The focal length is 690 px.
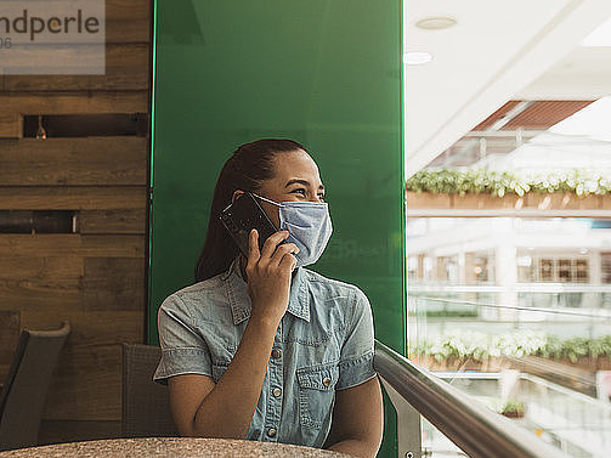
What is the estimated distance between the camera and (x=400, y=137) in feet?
7.29

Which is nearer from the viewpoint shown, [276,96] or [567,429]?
[276,96]

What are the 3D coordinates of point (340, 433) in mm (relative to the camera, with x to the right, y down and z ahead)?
(78, 452, 1537)

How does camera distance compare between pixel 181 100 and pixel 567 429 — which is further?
pixel 567 429

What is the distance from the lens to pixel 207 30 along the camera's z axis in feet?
7.32

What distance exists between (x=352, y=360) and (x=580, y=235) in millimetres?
10370

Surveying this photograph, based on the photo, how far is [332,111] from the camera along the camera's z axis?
87.5 inches

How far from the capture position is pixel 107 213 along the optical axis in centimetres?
247

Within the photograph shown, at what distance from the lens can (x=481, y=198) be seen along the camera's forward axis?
9136 mm

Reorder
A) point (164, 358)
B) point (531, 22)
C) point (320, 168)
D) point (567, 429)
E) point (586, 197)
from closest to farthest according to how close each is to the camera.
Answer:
point (164, 358) < point (320, 168) < point (567, 429) < point (531, 22) < point (586, 197)

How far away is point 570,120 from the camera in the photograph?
8.18m

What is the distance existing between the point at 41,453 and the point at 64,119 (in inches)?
71.0

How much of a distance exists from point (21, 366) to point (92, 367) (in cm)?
41

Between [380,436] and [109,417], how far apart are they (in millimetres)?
1257

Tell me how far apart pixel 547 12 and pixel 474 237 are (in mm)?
6806

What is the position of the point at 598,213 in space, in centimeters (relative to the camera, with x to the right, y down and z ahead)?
(386, -21, 924)

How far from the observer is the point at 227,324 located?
150 centimetres

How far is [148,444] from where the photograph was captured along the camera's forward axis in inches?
40.1

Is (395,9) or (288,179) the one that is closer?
(288,179)

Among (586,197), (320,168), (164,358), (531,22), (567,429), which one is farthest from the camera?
(586,197)

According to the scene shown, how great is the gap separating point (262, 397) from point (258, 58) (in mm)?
1201

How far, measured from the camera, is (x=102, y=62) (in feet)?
8.25

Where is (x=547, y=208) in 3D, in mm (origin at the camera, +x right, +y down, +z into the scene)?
(3175, -271, 9191)
